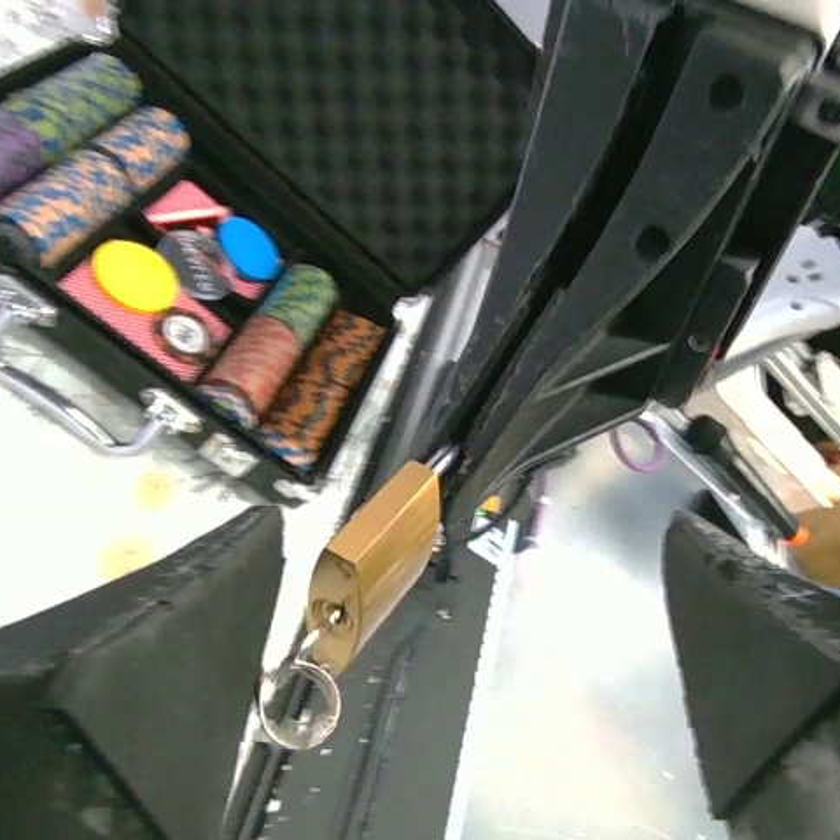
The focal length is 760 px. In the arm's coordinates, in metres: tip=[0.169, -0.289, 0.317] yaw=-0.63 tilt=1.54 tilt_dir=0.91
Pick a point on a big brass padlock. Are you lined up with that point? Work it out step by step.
Big brass padlock: pixel (373, 559)
Spot straight below the gripper: (436, 540)
Offset right in the image ≈ -0.016 m
Offset up in the image ≈ -0.010 m
Image right, in the arm's axes = (cos(yaw), sin(yaw)) = (cos(-0.63), sin(-0.63)) = (0.808, -0.589)
Image up, in the arm's axes = (-sin(yaw), cos(yaw)) = (0.589, 0.808)
Move = offset right × image right + offset up × image up = -0.016 × (0.808, -0.589) + (-0.010) × (0.589, 0.808) = (-0.019, 0.001) m
New position = tip + move = (0.169, -0.289) + (-0.019, 0.001) = (0.150, -0.288) m
Distance to move = √((-0.019)² + 0.001²) = 0.019 m
Lined up (within 0.02 m)? 0.019 < 0.02, so yes
